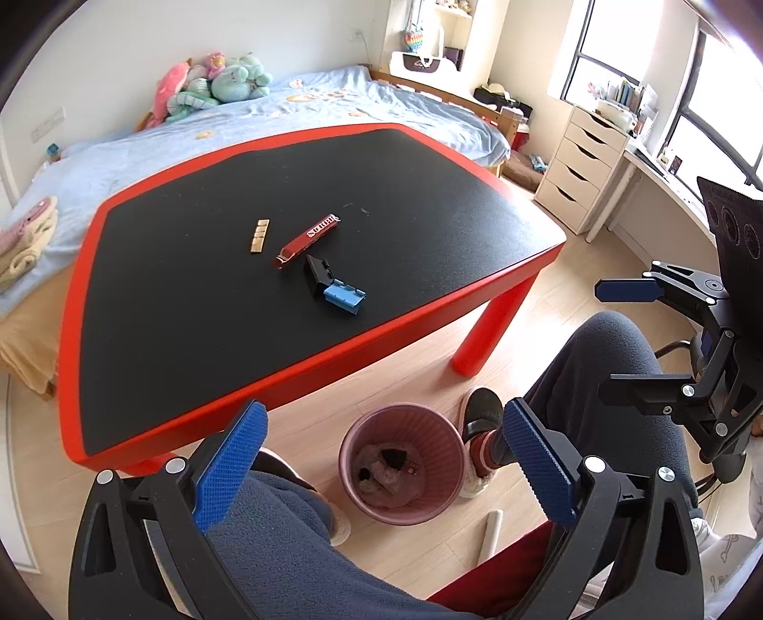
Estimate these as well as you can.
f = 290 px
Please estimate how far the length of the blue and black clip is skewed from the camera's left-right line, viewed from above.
49°

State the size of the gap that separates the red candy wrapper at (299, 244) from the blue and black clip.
1.4 cm

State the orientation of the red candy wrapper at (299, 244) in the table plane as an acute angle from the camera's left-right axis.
56°

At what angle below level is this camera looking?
52°

